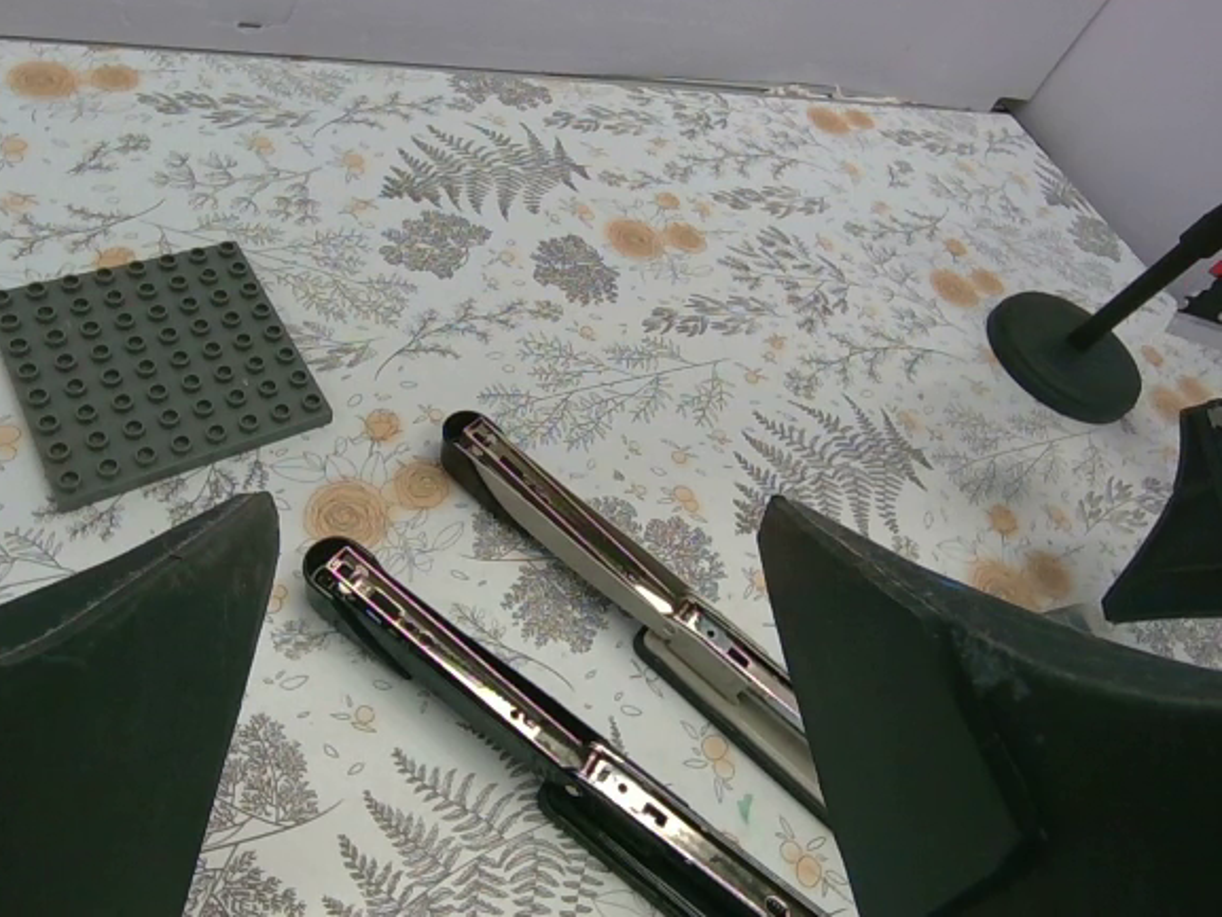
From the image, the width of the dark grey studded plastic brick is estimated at 12 centimetres.
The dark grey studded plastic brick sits 40 centimetres from the camera.
